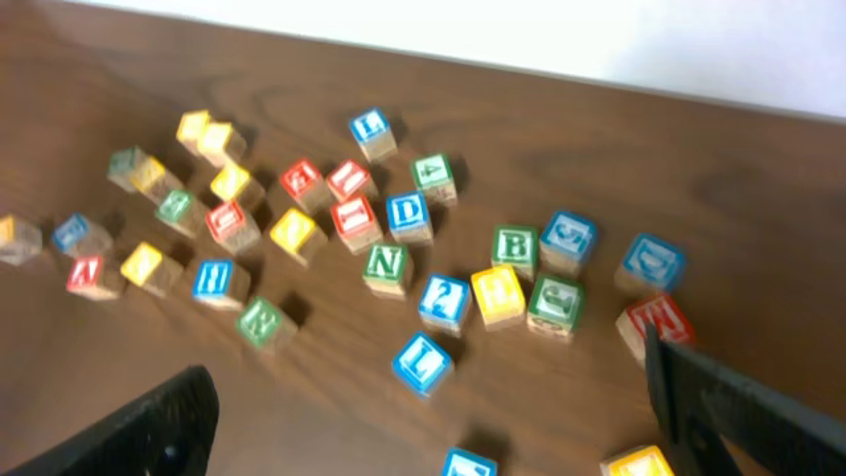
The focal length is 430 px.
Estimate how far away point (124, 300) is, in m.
0.39
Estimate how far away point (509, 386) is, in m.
0.30
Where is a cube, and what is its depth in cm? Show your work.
Pixel: (444, 303)
Opposite edges: (437, 327), (453, 278)
Apparent size = sqrt((453 - 437)**2 + (327 - 278)**2) = 52 px
Actual size ~ 3.7 cm
Distance from the camera = focal length * actual size / apparent size = 430 * 3.7 / 52 = 30.6 cm
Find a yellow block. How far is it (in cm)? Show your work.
Pixel: (142, 262)
Opposite edges: (129, 279), (154, 247)
Apparent size = sqrt((154 - 129)**2 + (279 - 247)**2) = 41 px
Actual size ~ 3.3 cm
Distance from the camera = focal length * actual size / apparent size = 430 * 3.3 / 41 = 34.6 cm
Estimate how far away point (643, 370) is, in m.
0.28
